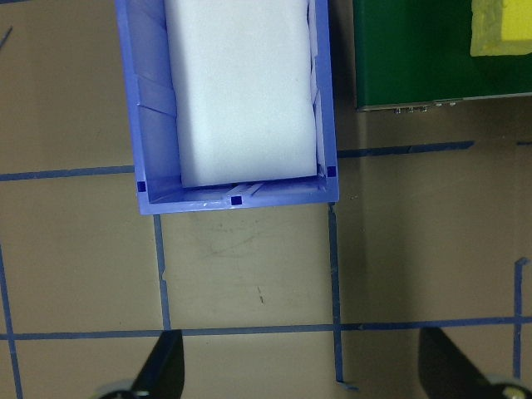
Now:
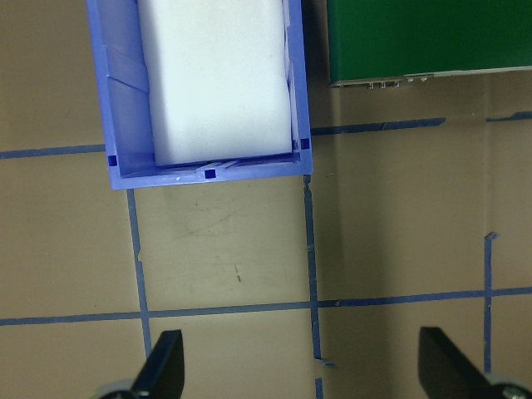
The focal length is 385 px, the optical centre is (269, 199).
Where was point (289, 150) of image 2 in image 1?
[314, 173]
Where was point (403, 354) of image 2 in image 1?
hidden
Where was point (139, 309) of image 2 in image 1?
[162, 327]
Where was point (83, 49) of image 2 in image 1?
[113, 73]
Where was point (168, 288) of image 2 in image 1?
[191, 307]
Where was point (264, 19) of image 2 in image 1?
[291, 44]
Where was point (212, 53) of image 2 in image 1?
[238, 78]
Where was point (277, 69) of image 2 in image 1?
[303, 93]
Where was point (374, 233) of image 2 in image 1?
[399, 257]
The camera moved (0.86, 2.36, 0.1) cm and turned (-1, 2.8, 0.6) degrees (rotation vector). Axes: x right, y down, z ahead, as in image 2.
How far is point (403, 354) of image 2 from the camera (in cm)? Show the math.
In image 1: hidden, so can't triangulate
Depth ~ 62.7 cm
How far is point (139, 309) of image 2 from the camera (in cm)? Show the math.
In image 1: (162, 327)
Lens distortion: small
With the camera's turn undone = (162, 327) rotated by (1, -2.8, -0.6) degrees = (143, 323)
Disparity in y = 323 - 309 = 14 px
Pixels from centre = 323 - 199 = 124 px
Depth = (focal length * move down - pixels from centre * move ahead) / disparity = (385 * 2.36 - 124 * 0.1) / 14 = (908.6 - 12.4) / 14 = 896.2 / 14 = 64.0 cm
